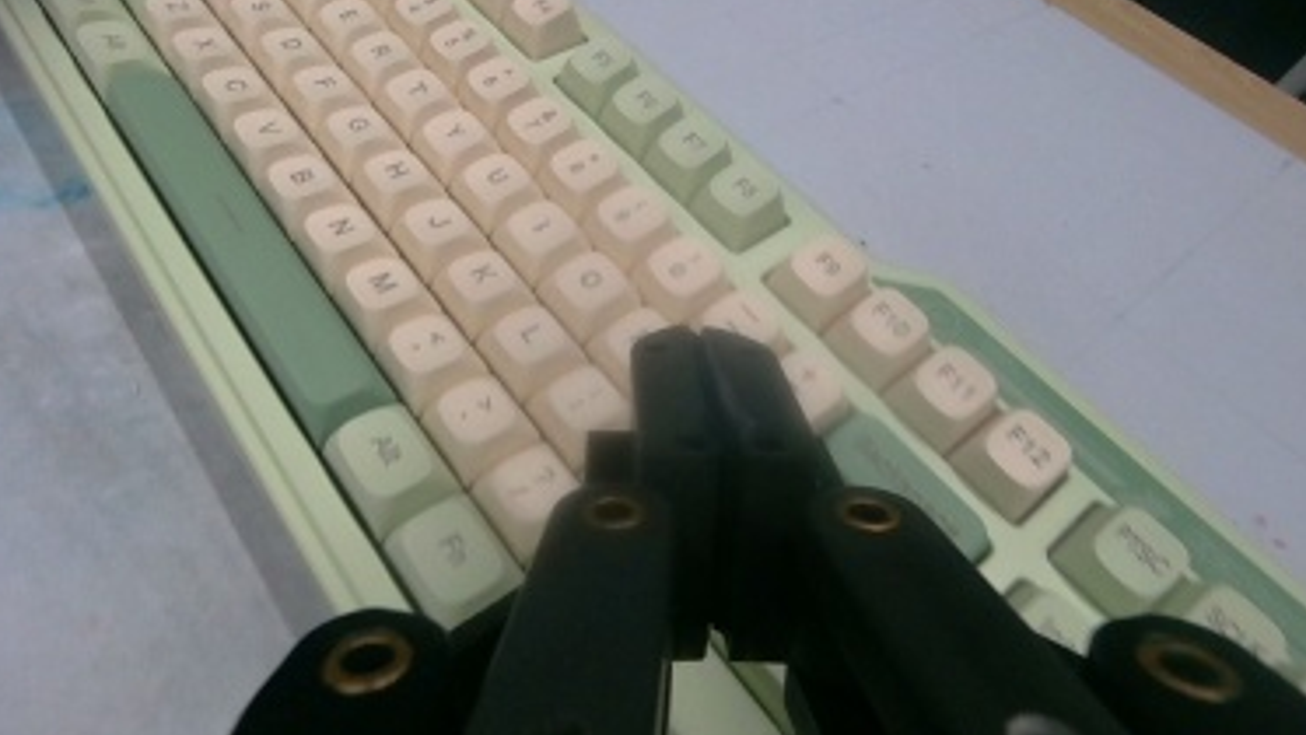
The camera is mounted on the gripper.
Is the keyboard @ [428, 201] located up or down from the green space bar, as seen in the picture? Up.
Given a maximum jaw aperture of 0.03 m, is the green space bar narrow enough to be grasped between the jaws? Yep.
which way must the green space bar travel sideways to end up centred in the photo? Right.
